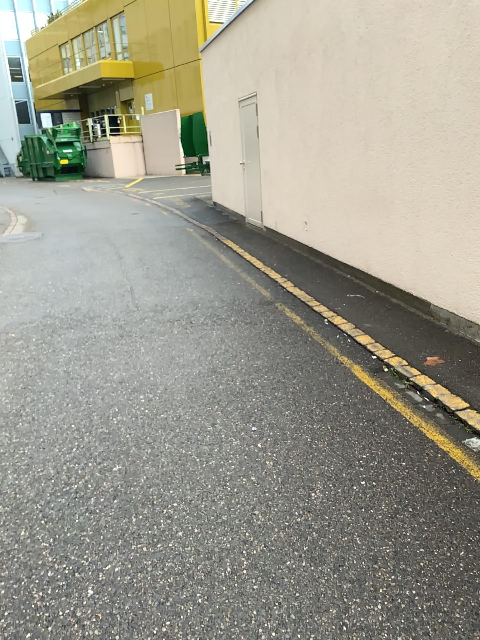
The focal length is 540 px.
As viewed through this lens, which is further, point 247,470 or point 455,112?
point 455,112

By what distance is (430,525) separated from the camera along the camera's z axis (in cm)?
227

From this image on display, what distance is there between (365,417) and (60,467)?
172 centimetres

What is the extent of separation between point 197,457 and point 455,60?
10.6 feet

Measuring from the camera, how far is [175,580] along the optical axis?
2.01 metres

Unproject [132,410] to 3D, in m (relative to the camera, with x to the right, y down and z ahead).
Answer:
(-0.66, 0.60, 3.30)

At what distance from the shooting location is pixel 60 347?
4.33 meters

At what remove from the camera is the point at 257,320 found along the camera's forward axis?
4785 mm

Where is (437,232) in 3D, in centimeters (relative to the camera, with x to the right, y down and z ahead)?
(158, -64, 425)

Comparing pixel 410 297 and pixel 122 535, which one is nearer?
pixel 122 535

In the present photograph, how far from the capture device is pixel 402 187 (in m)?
4.64

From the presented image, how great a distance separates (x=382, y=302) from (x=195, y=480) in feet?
9.79

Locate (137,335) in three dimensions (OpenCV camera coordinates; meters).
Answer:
(-0.86, 0.19, 4.54)

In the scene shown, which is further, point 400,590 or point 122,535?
point 122,535

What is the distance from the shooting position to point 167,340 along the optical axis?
173 inches

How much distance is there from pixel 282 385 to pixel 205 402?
22.1 inches

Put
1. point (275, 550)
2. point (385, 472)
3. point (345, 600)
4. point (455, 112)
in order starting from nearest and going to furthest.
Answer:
1. point (345, 600)
2. point (275, 550)
3. point (385, 472)
4. point (455, 112)

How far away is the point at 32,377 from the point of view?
149 inches

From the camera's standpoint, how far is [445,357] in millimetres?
3789

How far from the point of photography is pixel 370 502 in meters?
2.42

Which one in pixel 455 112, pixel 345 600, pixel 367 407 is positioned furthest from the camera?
pixel 455 112

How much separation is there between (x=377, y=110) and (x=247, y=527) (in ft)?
13.2

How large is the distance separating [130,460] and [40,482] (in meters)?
0.44
